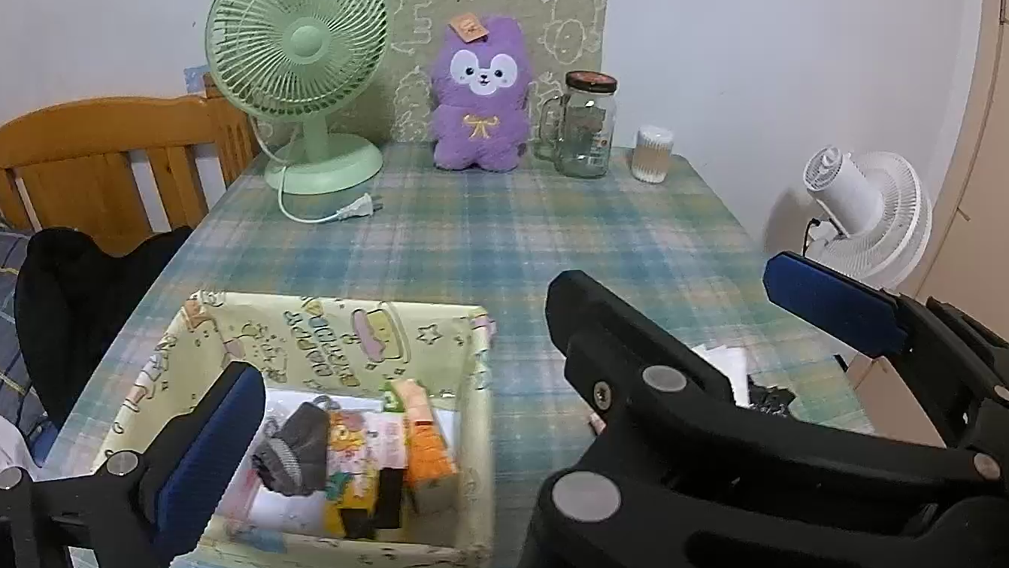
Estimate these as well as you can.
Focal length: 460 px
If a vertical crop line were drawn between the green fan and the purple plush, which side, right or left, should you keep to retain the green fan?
left

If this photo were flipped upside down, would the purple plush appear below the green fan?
no

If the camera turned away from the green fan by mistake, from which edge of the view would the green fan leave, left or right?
left

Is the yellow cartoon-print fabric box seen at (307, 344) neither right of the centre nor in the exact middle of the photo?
yes

